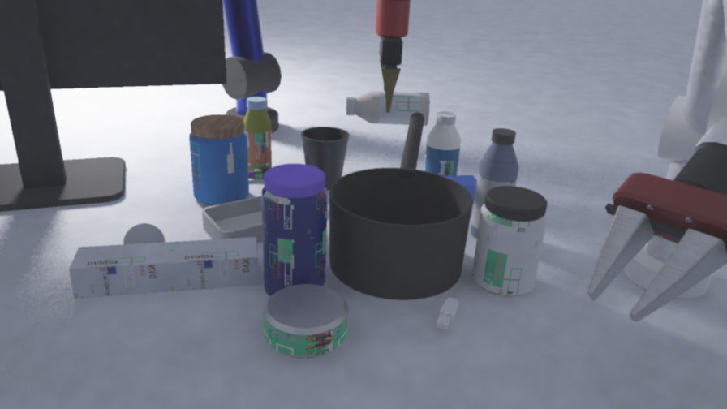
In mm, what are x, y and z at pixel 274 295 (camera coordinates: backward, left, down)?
(-612, 91, 93)

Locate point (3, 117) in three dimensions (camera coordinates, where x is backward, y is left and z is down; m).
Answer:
(-1.206, 0.723, -0.175)

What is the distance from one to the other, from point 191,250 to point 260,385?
0.207m

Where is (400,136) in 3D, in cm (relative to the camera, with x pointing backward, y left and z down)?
(-121.0, -7.4, -13.7)

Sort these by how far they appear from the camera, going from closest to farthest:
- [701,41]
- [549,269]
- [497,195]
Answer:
[701,41] < [497,195] < [549,269]

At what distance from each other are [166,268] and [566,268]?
1.589 feet

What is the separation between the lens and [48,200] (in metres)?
0.845

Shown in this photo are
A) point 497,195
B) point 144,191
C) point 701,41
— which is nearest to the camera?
point 701,41

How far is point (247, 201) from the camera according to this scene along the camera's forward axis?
843mm

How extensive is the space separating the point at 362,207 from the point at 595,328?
1.049ft

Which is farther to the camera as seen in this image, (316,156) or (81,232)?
(316,156)

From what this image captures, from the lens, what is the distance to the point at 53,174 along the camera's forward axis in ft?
2.896

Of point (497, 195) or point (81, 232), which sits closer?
point (497, 195)

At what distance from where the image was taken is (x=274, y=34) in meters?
2.244

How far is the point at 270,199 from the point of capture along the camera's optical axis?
2.005 feet

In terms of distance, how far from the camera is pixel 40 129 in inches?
33.54

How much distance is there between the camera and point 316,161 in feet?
3.024

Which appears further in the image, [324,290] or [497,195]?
[497,195]

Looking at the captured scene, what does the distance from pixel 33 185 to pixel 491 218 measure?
66.2cm

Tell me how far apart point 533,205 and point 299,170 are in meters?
0.257

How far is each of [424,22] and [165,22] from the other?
201.9 cm

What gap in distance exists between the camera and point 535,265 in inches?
26.87

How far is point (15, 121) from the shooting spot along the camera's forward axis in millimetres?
837
